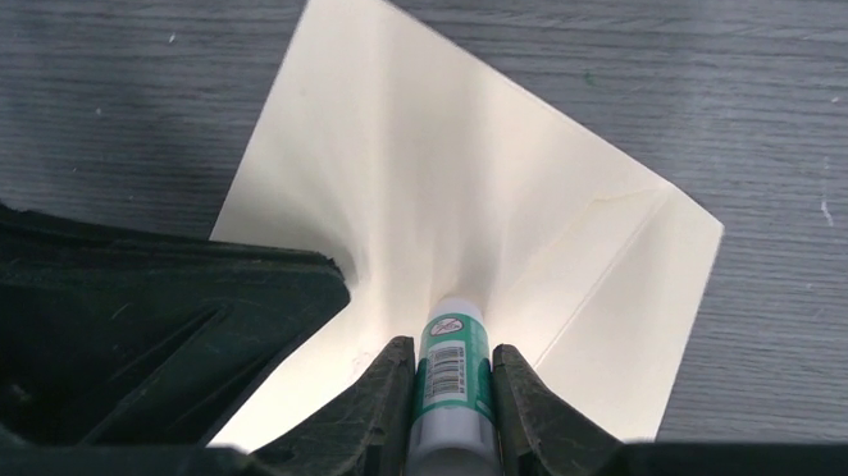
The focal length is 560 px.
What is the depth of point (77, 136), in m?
0.163
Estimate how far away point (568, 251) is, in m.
0.165
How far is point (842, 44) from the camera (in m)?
0.138
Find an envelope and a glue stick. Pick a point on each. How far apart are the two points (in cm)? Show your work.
Envelope: pixel (422, 174), depth: about 15.9 cm
Glue stick: pixel (451, 462), depth: about 10.5 cm
Difference across the image: about 6.7 cm
Depth difference = 15.9 - 10.5 = 5.4 cm
Straight-line distance = sqrt(difference across the image^2 + depth difference^2) = sqrt(6.7^2 + 5.4^2) = 8.6 cm
